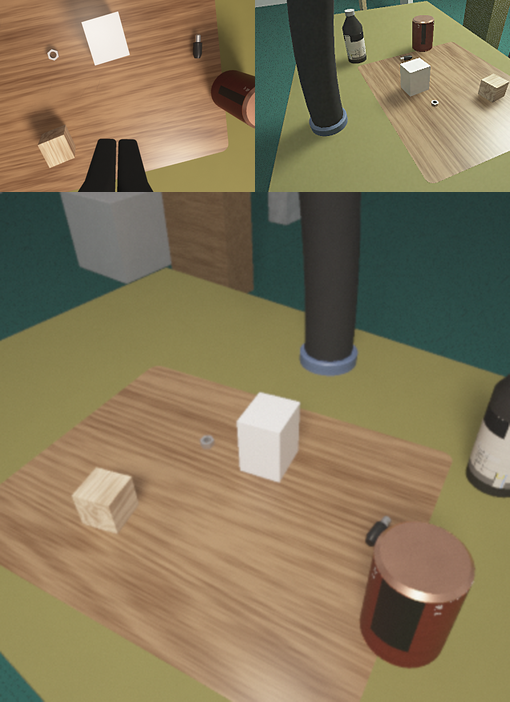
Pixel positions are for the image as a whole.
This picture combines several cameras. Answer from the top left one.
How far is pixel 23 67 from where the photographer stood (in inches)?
17.14

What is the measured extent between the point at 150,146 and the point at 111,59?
0.207 metres

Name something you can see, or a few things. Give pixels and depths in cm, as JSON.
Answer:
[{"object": "block", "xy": [106, 37], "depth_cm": 37.0}, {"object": "can", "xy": [250, 98], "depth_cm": 39.2}, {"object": "nut", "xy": [50, 57], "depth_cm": 43.2}, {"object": "plug", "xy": [197, 47], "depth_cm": 45.8}]

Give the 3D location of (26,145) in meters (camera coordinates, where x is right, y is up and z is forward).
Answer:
(-0.180, -0.088, 0.471)

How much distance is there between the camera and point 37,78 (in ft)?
1.456

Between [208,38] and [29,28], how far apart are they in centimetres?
30.2

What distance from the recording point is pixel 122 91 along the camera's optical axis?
47.3 cm

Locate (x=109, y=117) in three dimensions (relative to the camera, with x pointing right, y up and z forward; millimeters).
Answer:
(-32, -38, 482)

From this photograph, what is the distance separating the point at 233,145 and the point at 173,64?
0.695 feet

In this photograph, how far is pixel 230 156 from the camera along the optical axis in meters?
0.545

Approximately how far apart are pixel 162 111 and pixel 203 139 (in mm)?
105

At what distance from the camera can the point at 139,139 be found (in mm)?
503

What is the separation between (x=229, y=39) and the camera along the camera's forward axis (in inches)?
18.88

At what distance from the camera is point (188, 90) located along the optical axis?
49.2 cm

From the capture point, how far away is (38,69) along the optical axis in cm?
44.0
